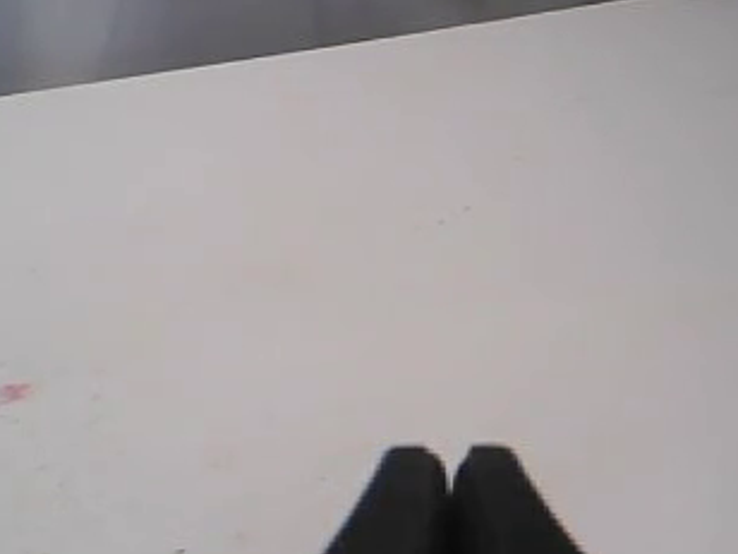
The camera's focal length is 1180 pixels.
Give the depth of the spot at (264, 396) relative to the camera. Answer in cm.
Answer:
Approx. 44 cm.
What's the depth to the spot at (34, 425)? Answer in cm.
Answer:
Approx. 46 cm.
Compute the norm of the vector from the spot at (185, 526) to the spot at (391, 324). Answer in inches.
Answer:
Approx. 5 in.
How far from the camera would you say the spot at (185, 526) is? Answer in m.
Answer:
Approx. 0.40 m.
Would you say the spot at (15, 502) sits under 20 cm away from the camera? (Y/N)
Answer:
N.
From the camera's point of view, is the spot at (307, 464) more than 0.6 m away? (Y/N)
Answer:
N.
